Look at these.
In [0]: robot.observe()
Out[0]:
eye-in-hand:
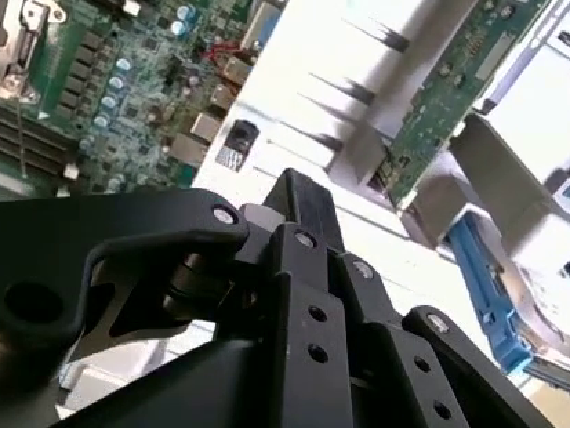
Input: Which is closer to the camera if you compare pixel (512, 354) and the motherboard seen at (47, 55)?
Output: I'd say pixel (512, 354).
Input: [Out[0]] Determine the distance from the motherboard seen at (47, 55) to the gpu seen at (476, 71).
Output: Best guess: 248 mm.
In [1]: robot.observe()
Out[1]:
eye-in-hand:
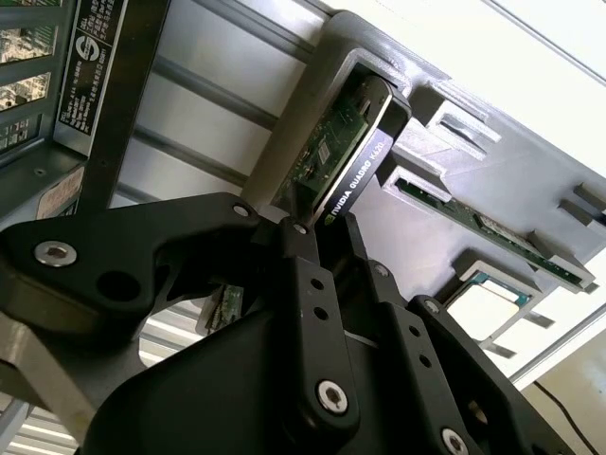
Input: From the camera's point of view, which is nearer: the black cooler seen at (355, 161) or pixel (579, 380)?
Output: The black cooler seen at (355, 161) is closer.
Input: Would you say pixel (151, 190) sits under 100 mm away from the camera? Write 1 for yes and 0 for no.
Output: 0
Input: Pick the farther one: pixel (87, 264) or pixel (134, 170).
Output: Pixel (134, 170), it's more distant.
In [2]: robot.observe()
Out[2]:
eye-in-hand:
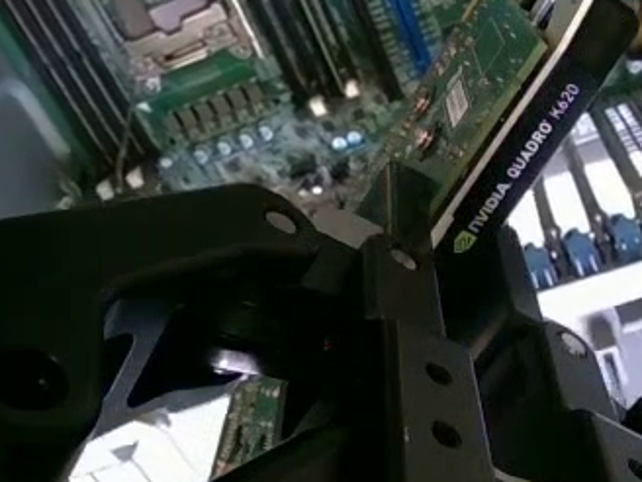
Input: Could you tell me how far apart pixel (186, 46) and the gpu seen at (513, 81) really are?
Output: Estimated: 311 mm.
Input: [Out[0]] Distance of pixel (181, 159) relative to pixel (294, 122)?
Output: Around 87 mm.
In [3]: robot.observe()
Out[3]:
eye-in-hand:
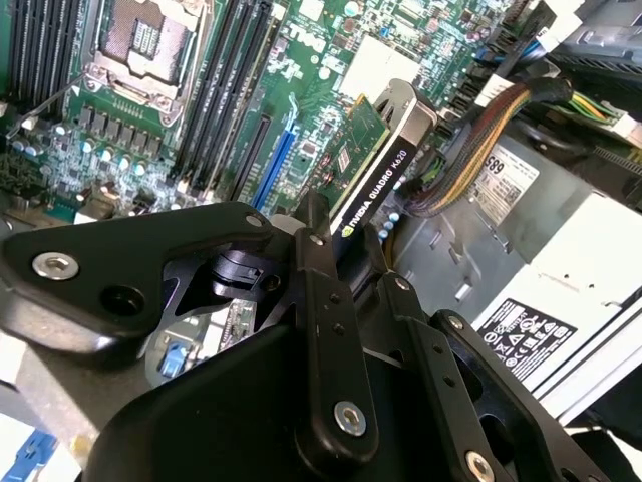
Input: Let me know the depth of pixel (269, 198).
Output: 331 mm from the camera.
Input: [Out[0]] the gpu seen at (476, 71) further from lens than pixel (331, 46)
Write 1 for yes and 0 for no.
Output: 0
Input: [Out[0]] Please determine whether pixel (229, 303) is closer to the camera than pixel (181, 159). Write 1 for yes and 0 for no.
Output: 1
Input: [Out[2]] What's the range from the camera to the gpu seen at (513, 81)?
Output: It's 133 mm away.
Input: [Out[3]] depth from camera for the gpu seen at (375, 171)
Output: 129 mm from the camera.
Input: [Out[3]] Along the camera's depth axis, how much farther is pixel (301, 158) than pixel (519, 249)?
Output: The gap is 109 mm.
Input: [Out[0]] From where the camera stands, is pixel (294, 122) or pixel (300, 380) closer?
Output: The nearer one is pixel (300, 380).
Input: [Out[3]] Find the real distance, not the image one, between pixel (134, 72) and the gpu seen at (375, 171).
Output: Estimated: 236 mm.
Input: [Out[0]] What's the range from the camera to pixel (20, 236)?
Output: That's 78 mm.
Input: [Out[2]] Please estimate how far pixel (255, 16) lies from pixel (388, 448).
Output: It comes to 359 mm.
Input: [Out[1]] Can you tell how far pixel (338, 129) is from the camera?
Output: It's roughly 148 mm from the lens.
